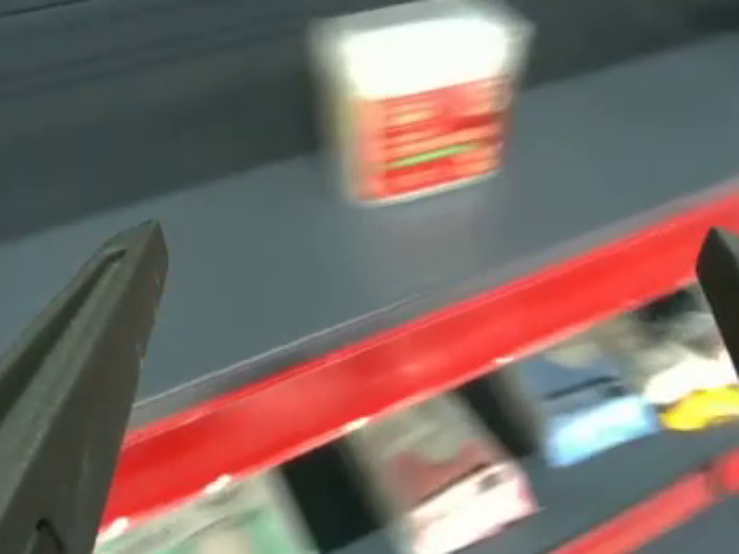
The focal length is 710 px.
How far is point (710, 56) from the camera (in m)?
0.518
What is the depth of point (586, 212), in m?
0.382
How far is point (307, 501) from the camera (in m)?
0.717
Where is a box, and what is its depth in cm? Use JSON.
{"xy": [420, 58], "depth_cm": 34.4}
